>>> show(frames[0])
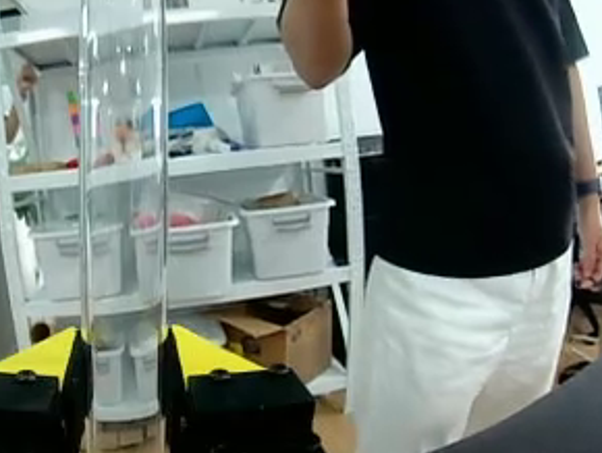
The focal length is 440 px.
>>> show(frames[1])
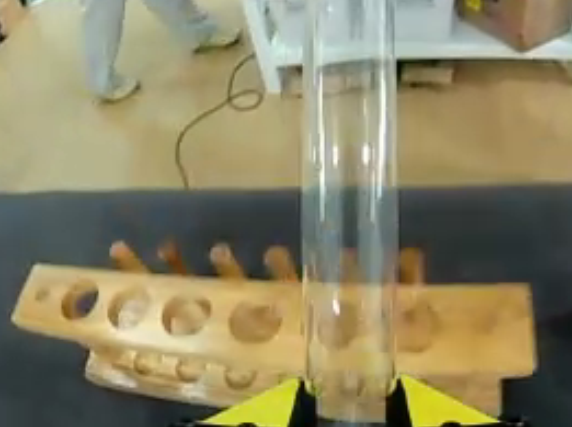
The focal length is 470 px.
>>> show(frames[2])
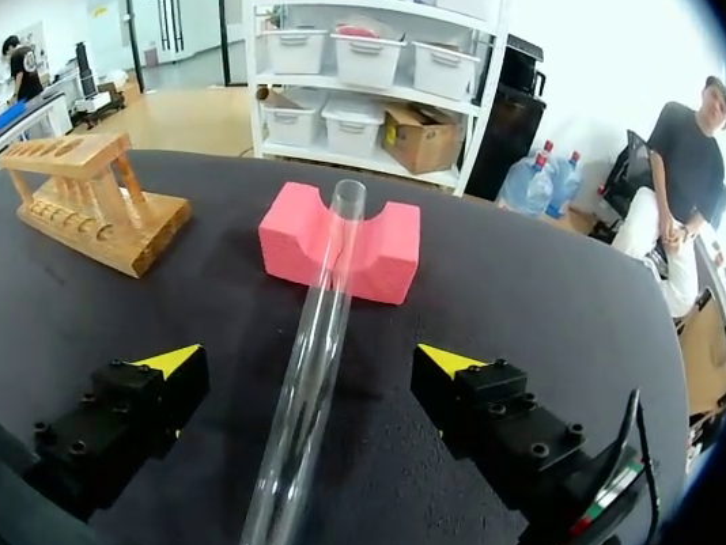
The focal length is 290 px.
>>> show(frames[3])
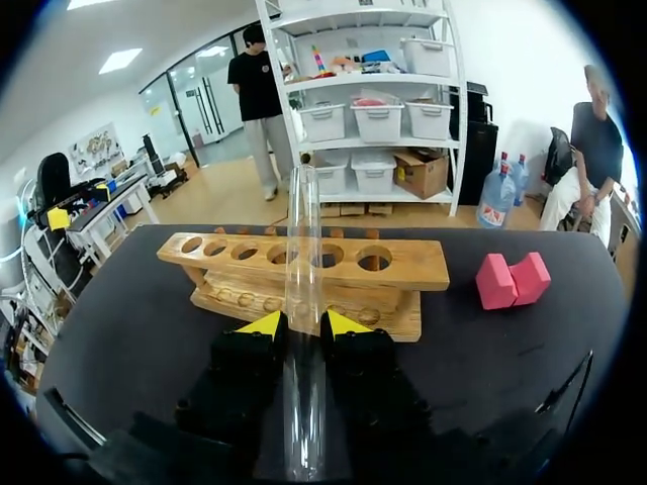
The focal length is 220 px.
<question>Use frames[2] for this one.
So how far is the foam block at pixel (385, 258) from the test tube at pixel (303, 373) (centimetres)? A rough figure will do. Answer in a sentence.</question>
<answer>A string stretched from the foam block at pixel (385, 258) to the test tube at pixel (303, 373) would measure 6 cm.</answer>
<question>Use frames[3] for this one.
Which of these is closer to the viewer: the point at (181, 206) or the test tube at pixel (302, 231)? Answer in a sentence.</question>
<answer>Of the point at (181, 206) and the test tube at pixel (302, 231), the one in front from the camera's view is the test tube at pixel (302, 231).</answer>
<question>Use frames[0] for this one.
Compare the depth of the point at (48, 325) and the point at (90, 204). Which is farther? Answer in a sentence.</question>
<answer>Between the point at (90, 204) and the point at (48, 325), the one that lies farther from the camera is the point at (48, 325).</answer>
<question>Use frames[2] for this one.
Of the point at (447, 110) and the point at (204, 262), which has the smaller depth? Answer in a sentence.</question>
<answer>Looking at the point at (447, 110) and the point at (204, 262), what sits nearer the lens is the point at (204, 262).</answer>
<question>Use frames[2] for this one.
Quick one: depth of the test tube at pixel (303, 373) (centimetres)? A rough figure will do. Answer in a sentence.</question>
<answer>Measured from the camera, the test tube at pixel (303, 373) is 11 cm away.</answer>
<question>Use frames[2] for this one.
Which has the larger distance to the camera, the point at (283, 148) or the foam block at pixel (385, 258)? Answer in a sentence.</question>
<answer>Comparing how far the point at (283, 148) and the foam block at pixel (385, 258) are from the camera, the farther is the point at (283, 148).</answer>
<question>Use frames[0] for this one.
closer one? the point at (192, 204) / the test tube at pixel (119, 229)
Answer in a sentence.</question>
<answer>For the point at (192, 204) versus the test tube at pixel (119, 229), closer to the camera is the test tube at pixel (119, 229).</answer>
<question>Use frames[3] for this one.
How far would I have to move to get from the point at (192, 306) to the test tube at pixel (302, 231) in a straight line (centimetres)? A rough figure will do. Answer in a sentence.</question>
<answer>The real-world distance between the point at (192, 306) and the test tube at pixel (302, 231) is approximately 19 cm.</answer>
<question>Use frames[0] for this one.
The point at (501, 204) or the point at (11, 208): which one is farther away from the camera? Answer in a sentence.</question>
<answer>Of the point at (501, 204) and the point at (11, 208), the more remote from the camera is the point at (11, 208).</answer>
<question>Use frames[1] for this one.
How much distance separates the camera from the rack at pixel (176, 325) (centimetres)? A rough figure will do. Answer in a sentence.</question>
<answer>The rack at pixel (176, 325) is at a depth of 19 cm.</answer>
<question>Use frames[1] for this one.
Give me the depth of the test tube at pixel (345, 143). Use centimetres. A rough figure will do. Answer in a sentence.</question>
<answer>The depth of the test tube at pixel (345, 143) is 11 cm.</answer>
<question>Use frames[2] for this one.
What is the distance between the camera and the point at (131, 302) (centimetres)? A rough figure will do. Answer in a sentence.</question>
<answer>The point at (131, 302) is at a depth of 13 cm.</answer>
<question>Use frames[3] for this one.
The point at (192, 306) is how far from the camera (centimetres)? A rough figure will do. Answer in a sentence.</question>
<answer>The point at (192, 306) appears at a camera distance of 22 cm.</answer>
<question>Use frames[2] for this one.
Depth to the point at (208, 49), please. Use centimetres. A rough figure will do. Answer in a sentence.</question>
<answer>The point at (208, 49) is at a depth of 238 cm.</answer>
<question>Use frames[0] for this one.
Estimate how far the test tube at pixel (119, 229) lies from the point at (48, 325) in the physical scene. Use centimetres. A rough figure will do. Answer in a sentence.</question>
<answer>The distance separating the point at (48, 325) and the test tube at pixel (119, 229) is roughly 137 cm.</answer>
